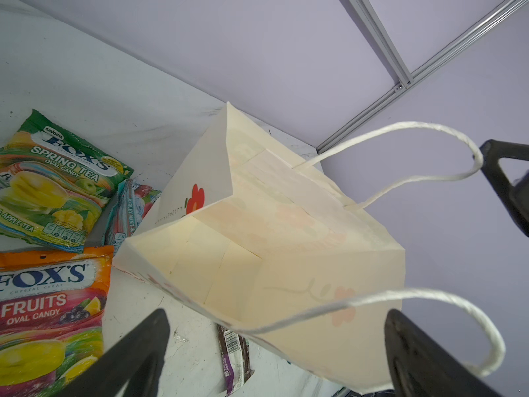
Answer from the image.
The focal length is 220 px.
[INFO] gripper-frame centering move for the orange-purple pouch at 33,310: 243 millimetres left, 107 millimetres down
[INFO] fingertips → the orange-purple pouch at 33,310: 281 millimetres
